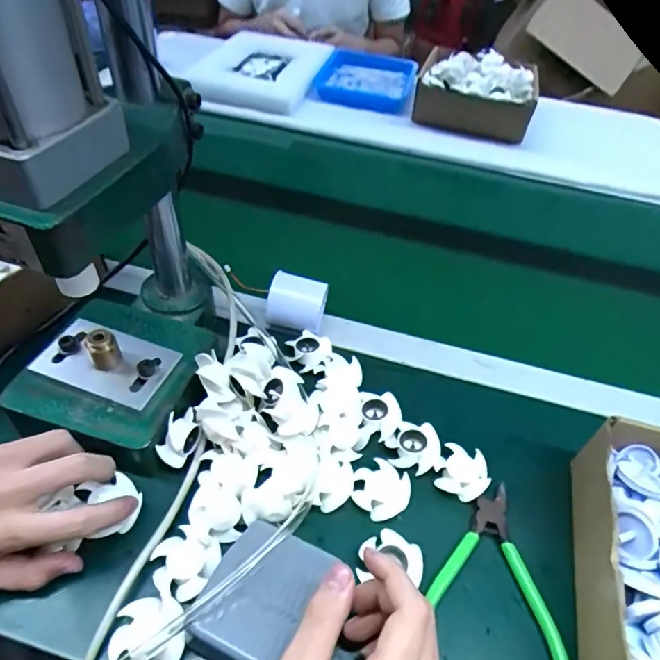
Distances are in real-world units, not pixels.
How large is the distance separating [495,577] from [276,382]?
223 millimetres

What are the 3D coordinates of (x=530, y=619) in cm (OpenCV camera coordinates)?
(13.8, 19.9, 33.0)

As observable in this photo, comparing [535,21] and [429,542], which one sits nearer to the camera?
[429,542]

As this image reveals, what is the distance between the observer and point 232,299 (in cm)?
43.8

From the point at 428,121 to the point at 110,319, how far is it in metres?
0.639

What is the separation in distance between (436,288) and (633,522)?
325 mm

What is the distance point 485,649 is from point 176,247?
1.307ft

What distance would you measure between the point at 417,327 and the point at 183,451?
0.327 meters

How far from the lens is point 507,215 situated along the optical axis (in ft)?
2.762

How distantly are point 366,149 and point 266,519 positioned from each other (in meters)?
0.624

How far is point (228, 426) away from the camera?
0.373 metres

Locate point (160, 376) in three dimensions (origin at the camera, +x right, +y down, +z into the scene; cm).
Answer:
(-13.2, 3.6, 37.3)

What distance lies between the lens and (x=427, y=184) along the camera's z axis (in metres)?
0.828

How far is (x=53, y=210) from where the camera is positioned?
9.01 inches

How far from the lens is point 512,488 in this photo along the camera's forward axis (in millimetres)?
392

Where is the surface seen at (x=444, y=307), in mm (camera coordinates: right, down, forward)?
(140, -27, 584)

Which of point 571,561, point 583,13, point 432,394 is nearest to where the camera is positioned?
point 571,561

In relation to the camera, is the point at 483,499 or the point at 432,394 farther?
the point at 432,394

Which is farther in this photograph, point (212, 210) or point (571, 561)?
point (212, 210)

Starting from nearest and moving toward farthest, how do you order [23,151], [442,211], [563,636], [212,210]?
[23,151] < [563,636] < [212,210] < [442,211]

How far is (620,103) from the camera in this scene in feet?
4.690

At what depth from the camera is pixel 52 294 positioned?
0.450m

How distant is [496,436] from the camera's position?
424 millimetres
